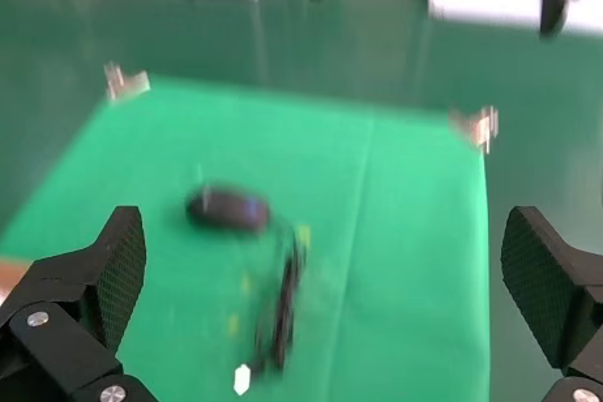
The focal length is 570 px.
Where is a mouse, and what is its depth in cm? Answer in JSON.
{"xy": [229, 209], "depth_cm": 67.0}
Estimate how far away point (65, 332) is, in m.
0.101
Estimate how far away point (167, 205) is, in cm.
71.1
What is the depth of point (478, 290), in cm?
62.3
